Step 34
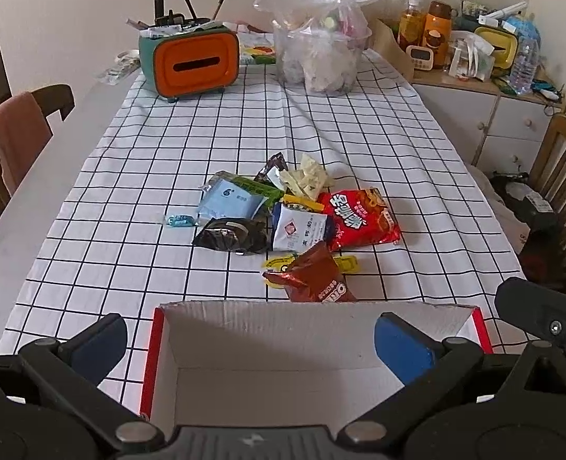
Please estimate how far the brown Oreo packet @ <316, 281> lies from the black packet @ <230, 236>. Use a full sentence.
In the real scene, the brown Oreo packet @ <316, 281> and the black packet @ <230, 236> are separated by 12.5cm, point to point.

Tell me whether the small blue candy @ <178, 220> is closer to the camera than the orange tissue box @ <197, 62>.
yes

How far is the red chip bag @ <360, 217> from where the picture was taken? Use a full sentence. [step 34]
The red chip bag @ <360, 217> lies at roughly 50.3cm from the camera.

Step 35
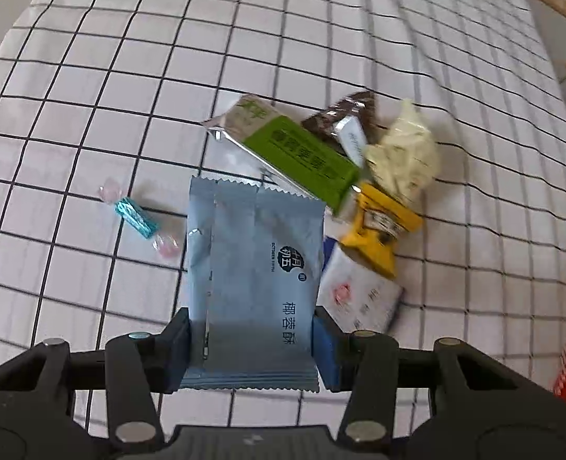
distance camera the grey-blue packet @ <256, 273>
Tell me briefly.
The grey-blue packet @ <256, 273> is at a depth of 13.9cm.

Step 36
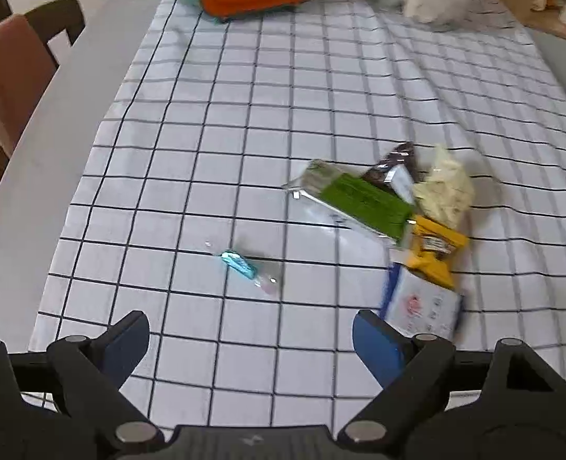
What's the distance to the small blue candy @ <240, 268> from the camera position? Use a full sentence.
Measured from the camera, the small blue candy @ <240, 268> is 32.1cm away.

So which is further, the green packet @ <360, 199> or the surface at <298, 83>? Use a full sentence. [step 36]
Of the green packet @ <360, 199> and the surface at <298, 83>, the more distant from the viewpoint is the surface at <298, 83>.

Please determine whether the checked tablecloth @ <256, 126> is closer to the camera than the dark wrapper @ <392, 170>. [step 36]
no

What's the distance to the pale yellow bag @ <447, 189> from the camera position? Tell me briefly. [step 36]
The pale yellow bag @ <447, 189> is at a depth of 33.0cm.

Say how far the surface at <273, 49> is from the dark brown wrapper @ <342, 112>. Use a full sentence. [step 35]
The surface at <273, 49> and the dark brown wrapper @ <342, 112> sit about 10.0cm from each other.

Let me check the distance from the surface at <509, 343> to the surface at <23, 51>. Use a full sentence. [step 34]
The Euclidean distance from the surface at <509, 343> to the surface at <23, 51> measures 147.2cm.

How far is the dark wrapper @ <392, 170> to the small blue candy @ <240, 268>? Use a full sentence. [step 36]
In the real scene, the dark wrapper @ <392, 170> and the small blue candy @ <240, 268> are separated by 16.6cm, point to point.

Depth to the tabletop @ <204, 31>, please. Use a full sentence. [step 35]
Seen from the camera, the tabletop @ <204, 31> lies at a depth of 31.5cm.

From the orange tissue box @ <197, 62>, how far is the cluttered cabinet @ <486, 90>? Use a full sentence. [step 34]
distance from the orange tissue box @ <197, 62> to the cluttered cabinet @ <486, 90> is roughly 77.1cm

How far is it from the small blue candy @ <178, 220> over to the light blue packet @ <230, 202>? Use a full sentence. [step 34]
The distance separating the small blue candy @ <178, 220> and the light blue packet @ <230, 202> is roughly 7.2cm.

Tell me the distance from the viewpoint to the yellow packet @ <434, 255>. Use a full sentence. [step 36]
From where the picture was taken, the yellow packet @ <434, 255> is about 32.6cm away.

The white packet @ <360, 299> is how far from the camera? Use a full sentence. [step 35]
In camera coordinates, the white packet @ <360, 299> has a depth of 26.3cm.

